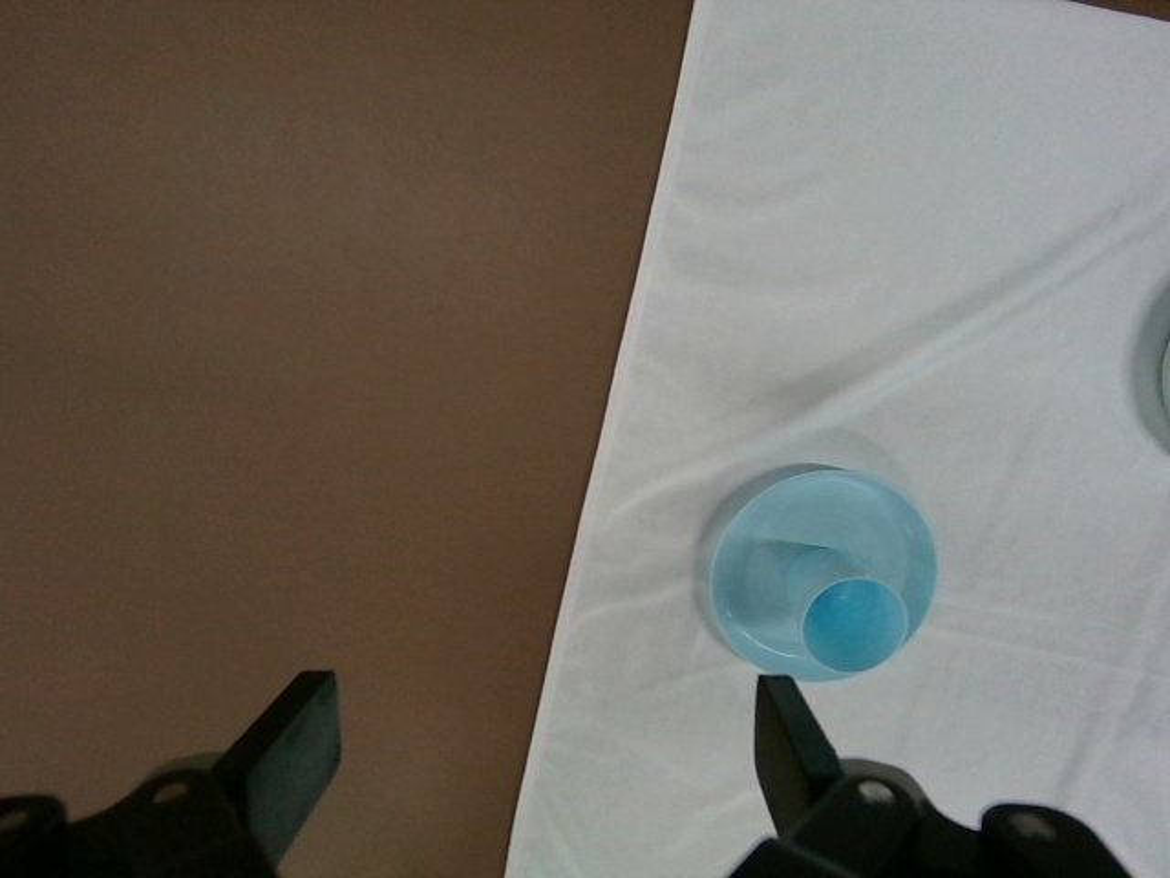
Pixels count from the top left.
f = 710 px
Question: Width of the blue cup please.
Answer: about 7.7 centimetres

Question: How far apart are the blue plate located at [765, 553] and the blue cup located at [858, 624] in real space, point to point?
Answer: about 8.9 centimetres

